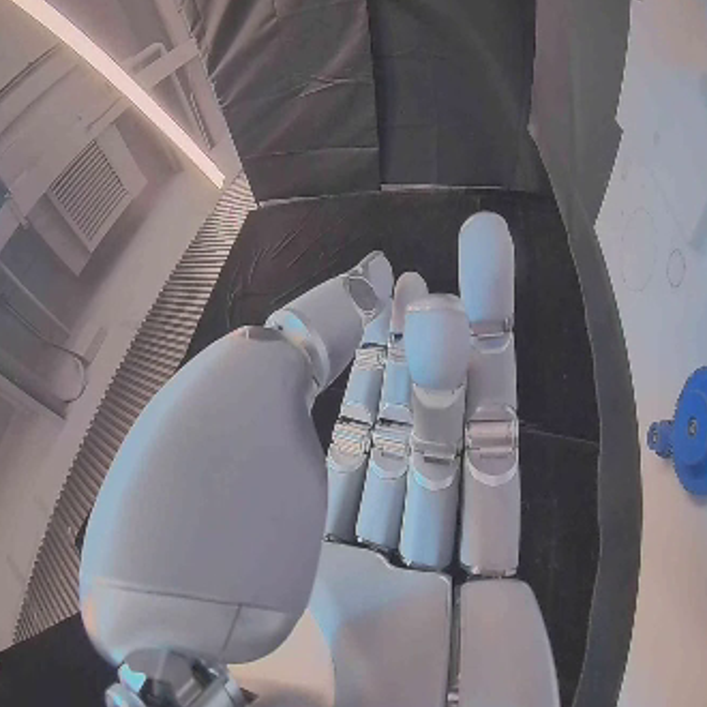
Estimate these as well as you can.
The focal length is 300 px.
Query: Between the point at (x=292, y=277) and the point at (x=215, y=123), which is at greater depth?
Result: The point at (x=215, y=123).
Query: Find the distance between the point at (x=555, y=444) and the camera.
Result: 65.3cm.
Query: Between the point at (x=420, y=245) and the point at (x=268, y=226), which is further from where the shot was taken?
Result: The point at (x=268, y=226).
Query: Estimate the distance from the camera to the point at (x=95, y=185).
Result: 116.6cm.
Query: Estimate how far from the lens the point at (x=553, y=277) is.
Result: 82.2cm.
